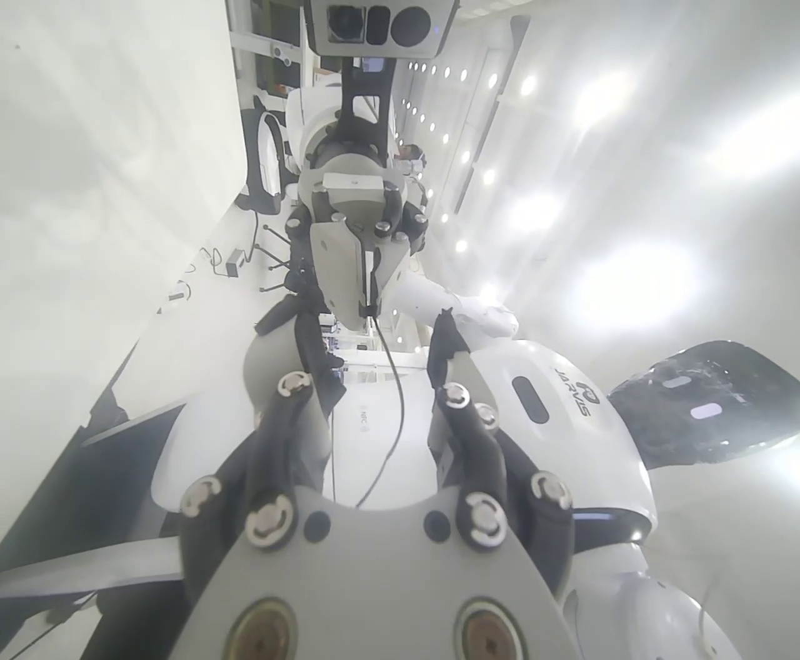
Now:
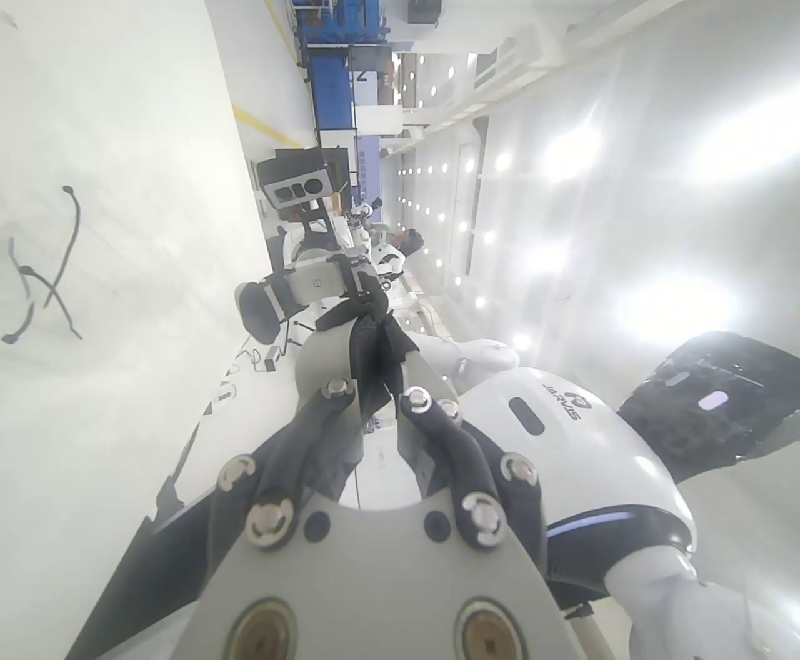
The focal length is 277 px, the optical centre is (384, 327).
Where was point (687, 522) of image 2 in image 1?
[653, 522]
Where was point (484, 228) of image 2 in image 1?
[487, 163]
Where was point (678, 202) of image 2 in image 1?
[682, 184]
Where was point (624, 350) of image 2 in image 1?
[577, 319]
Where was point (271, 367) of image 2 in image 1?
[233, 272]
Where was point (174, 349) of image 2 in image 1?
[83, 249]
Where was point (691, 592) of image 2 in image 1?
[654, 594]
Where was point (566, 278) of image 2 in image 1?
[550, 239]
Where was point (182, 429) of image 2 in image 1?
[102, 364]
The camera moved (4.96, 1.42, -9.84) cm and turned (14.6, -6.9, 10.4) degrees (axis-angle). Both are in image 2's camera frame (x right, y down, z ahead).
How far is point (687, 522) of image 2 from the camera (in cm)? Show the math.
Same point in image 1: (653, 522)
Lens distortion: small
With the camera's turn undone = (653, 522) rotated by (-14.6, 6.9, -10.4) degrees = (871, 619)
Shift in x = 871 - 687 = 184 px
Pixels from centre = 871 - 384 = 487 px
Depth = (focal length · move right - pixels from centre · move ahead) / shift = (277 · 4.96 - 487 · (-9.84)) / 184 = (1373.92 - (-4792.08)) / 184 = 6166 / 184 = 33.5 cm
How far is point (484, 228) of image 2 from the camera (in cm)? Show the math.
Same point in image 1: (487, 163)
Lens distortion: small
With the camera's turn undone = (487, 163) rotated by (-14.6, 6.9, -10.4) degrees = (489, 225)
Shift in x = 489 - 484 = 5 px, too small to triangulate
Depth by eye ≈ 565.5 cm
